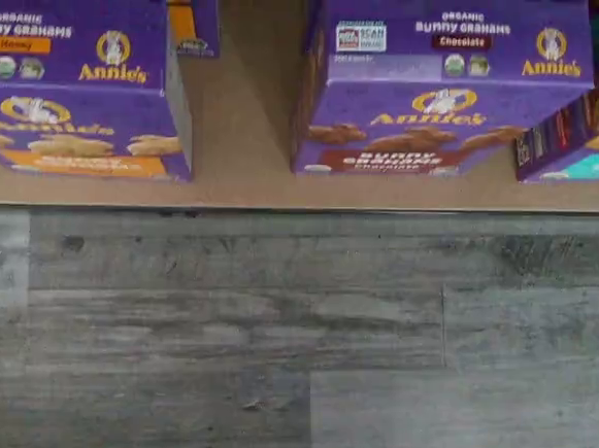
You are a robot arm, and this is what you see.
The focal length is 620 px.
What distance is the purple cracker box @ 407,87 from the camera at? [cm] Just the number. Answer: 31.9
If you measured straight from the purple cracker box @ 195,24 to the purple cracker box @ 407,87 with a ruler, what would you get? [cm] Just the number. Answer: 20.0
